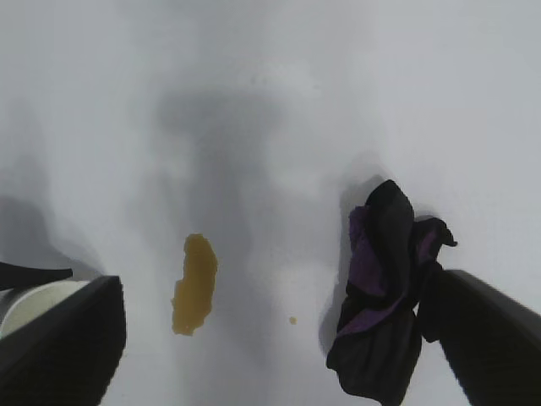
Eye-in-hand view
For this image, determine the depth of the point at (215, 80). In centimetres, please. Around 32.8 cm.
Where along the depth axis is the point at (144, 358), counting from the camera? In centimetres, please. Its depth is about 34.2 cm.
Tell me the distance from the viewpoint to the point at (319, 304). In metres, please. Somewhere near 0.291 m.
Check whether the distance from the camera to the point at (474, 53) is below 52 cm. yes
